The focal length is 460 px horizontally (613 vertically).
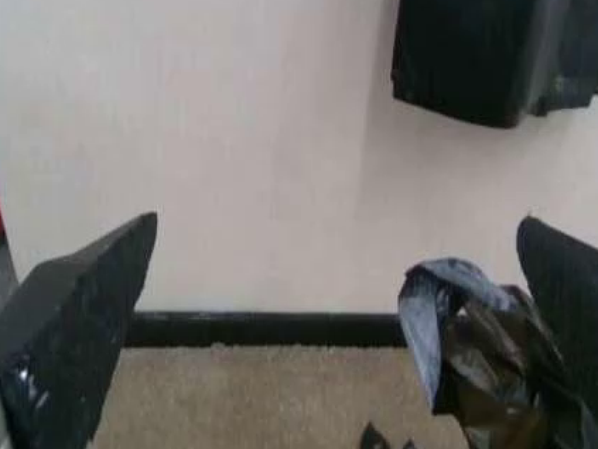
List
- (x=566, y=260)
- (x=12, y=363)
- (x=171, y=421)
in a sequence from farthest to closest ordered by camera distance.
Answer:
(x=171, y=421) → (x=566, y=260) → (x=12, y=363)

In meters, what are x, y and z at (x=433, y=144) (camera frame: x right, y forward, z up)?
(0.171, 0.579, 0.076)

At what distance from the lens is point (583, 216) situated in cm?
65.7

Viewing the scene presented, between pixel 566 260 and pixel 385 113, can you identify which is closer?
pixel 566 260

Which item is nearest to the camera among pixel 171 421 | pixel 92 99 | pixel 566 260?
pixel 566 260

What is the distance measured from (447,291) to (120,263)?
310 mm

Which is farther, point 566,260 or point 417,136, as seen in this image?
point 417,136

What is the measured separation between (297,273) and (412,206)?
175 millimetres

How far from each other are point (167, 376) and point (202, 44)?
36.2 cm

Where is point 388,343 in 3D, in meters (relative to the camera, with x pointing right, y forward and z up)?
(0.146, 0.739, -0.145)

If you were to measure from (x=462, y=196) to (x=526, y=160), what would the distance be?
8.8cm

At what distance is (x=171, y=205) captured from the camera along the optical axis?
58.0 cm

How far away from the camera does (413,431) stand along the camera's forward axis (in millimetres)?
659

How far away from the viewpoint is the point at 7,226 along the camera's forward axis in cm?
56.8

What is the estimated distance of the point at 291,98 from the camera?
53.0 cm

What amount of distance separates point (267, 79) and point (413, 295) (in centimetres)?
24.9

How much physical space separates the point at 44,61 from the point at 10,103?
0.06 meters

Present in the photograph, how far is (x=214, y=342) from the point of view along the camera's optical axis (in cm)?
69.5

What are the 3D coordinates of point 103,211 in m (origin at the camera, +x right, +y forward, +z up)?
(-0.245, 0.573, 0.013)

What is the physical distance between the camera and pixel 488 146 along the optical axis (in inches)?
23.16

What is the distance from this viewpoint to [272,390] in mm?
668

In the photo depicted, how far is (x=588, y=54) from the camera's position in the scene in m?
0.49

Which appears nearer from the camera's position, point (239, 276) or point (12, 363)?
point (12, 363)
